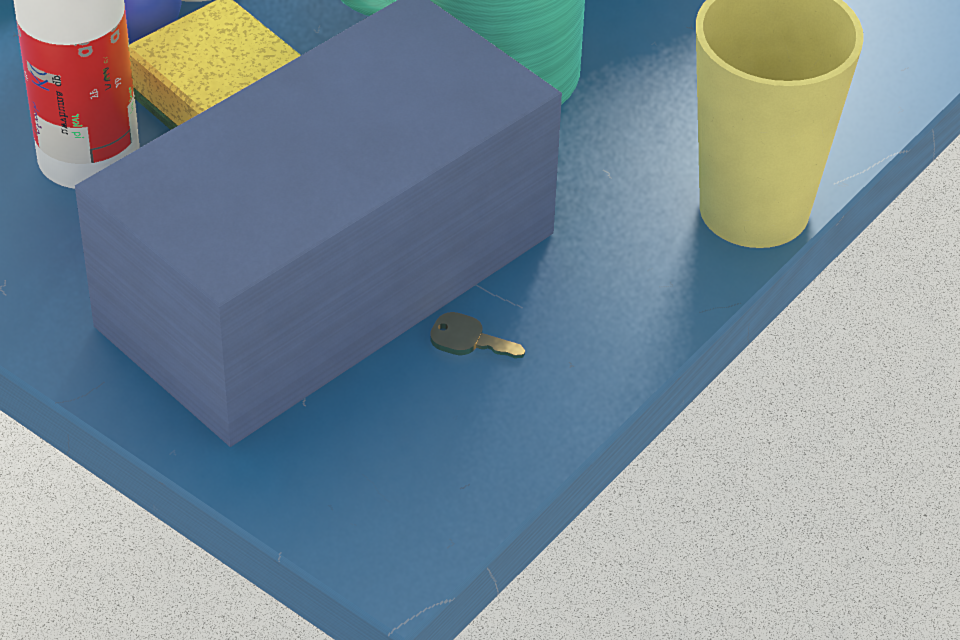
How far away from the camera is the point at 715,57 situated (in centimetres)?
98.8

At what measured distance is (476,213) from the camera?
1006 mm

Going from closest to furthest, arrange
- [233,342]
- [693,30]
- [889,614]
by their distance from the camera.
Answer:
[233,342] < [693,30] < [889,614]

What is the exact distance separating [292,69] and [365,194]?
7.9 centimetres

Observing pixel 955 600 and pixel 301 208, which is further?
pixel 955 600

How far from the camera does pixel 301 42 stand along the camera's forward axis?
3.750 ft

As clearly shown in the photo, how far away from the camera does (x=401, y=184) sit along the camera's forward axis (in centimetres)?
96.2

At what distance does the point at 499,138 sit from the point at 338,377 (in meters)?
0.116

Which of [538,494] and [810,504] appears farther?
[810,504]

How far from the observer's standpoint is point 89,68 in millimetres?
1025

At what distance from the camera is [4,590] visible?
1967mm

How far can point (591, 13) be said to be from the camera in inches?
45.73

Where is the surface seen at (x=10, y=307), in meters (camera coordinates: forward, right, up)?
(1.024, -0.194, 0.005)

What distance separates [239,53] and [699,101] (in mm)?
211

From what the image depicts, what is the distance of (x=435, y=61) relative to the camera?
1012mm

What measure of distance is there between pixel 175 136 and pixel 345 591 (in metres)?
0.194

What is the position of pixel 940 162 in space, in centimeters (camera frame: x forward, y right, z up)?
(233.2, 43.3, 14.8)
